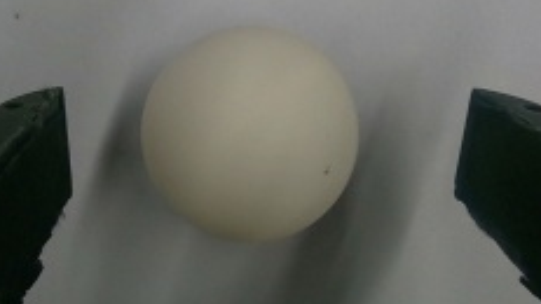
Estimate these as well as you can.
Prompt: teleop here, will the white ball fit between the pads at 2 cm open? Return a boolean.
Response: False

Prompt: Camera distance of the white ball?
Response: Roughly 7.6 cm.

